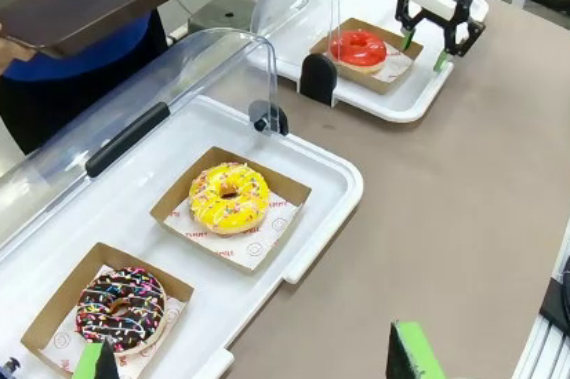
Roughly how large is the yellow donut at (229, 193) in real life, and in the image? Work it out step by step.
True size ≈ 9.0 cm
Edges: (189, 198), (268, 198)
Size in the image = 268 - 189 = 79 px
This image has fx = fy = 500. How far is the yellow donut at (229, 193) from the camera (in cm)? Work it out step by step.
Distance from the camera = focal length · true size / size in the image = 500 · 9.0 / 79 = 57.0 cm
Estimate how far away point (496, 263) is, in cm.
53.1
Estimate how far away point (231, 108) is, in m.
0.674
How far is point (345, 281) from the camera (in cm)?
53.4
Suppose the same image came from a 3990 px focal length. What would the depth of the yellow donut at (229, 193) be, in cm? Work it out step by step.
Distance from the camera = focal length · true size / size in the image = 3990 · 9.0 / 79 = 454.6 cm
